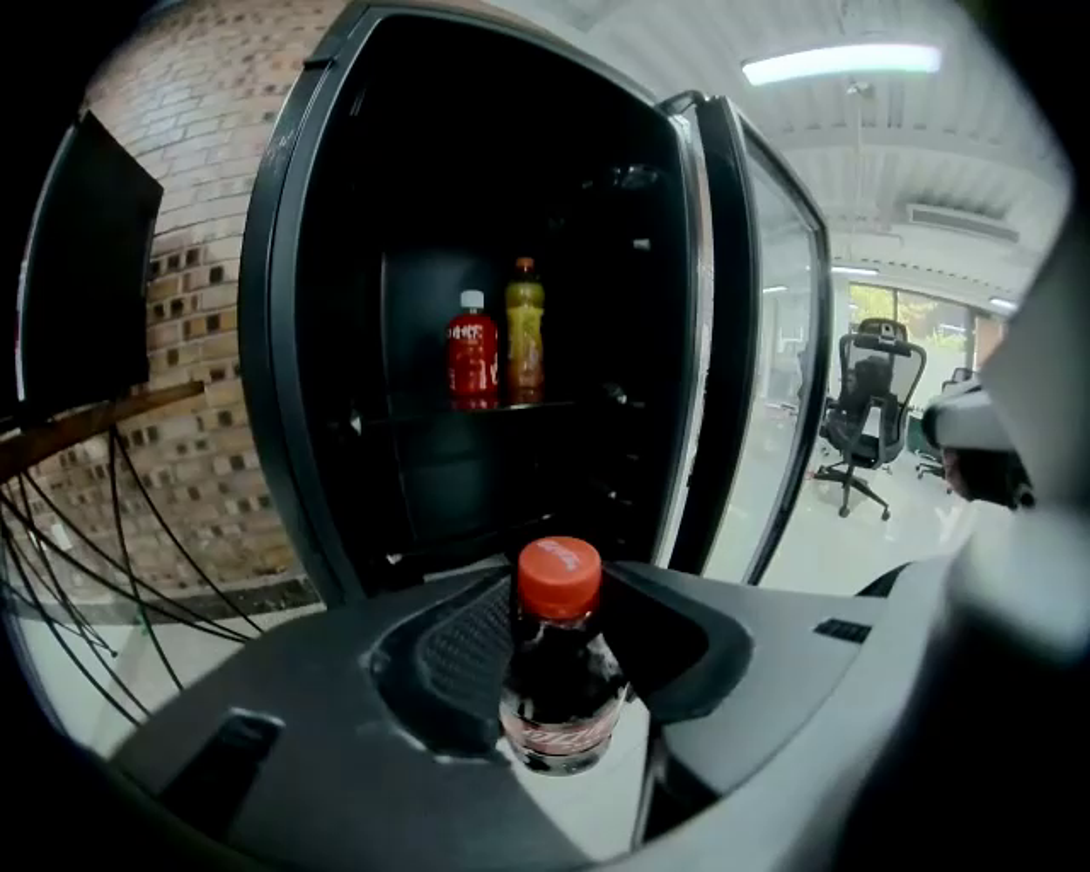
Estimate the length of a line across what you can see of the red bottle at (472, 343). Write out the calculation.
Real size ≈ 6.2 cm
Endpoints: (448, 343), (496, 343)
Apparent size = 496 - 448 = 48 px
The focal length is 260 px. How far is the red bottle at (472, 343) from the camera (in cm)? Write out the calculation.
Distance = focal length × real size / apparent size = 260 × 6.2 / 48 = 33.6 cm
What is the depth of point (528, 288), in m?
0.373
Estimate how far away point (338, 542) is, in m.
0.134
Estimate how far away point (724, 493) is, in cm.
24.3
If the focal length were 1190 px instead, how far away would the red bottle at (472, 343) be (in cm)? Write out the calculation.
Distance = focal length × real size / apparent size = 1190 × 6.2 / 48 = 153.7 cm
